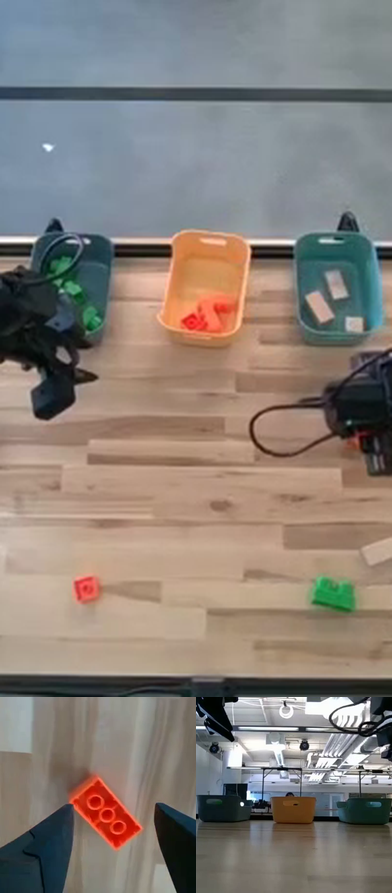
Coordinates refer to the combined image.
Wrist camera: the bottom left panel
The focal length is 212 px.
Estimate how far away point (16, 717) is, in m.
0.17
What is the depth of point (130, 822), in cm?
18.3
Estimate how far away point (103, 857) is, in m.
0.21
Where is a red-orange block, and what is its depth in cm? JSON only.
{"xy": [105, 820], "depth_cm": 17.7}
